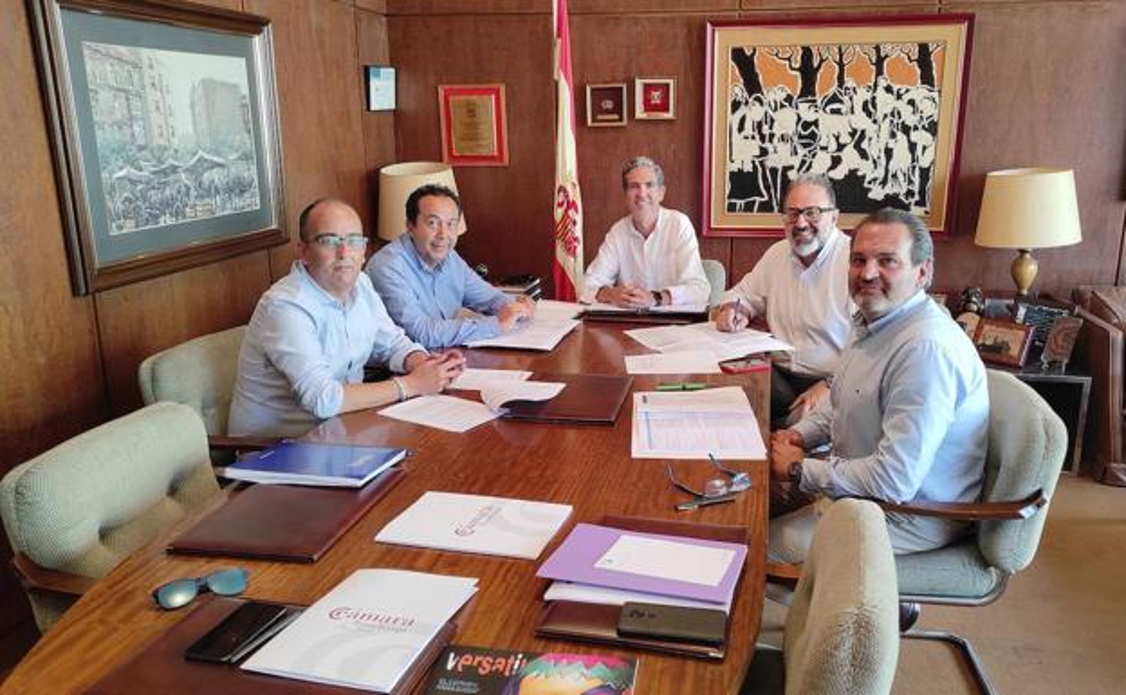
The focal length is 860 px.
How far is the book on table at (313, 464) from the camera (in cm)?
158.3
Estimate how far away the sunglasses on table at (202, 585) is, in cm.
118.1
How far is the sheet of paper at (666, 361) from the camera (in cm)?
234.3
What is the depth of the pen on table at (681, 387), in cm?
210.7
